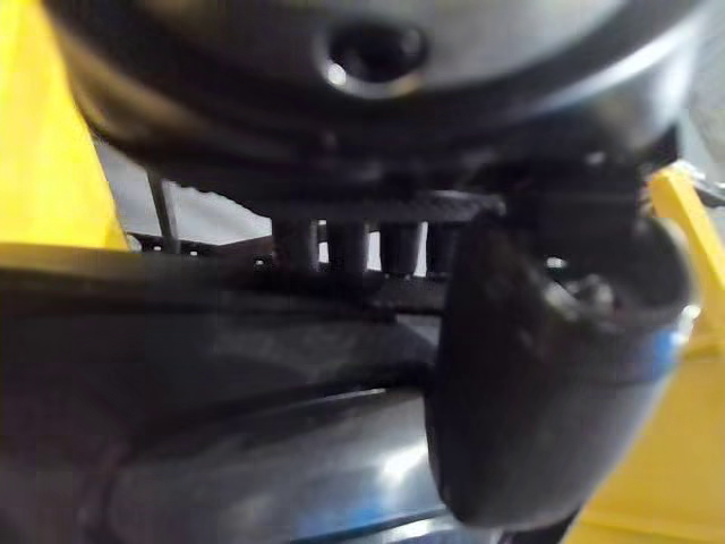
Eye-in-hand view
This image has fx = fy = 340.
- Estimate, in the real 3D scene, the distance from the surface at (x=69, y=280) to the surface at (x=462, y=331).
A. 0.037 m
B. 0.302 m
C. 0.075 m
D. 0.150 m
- C
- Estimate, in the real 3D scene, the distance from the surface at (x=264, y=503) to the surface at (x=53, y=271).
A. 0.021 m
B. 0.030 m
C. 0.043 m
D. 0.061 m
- D
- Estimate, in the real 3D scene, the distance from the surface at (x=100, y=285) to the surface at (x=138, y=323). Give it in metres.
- 0.010 m
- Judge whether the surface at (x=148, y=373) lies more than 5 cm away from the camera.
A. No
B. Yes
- B
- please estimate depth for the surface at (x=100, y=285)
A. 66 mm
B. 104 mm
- A
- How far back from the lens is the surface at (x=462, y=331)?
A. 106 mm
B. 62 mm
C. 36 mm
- B
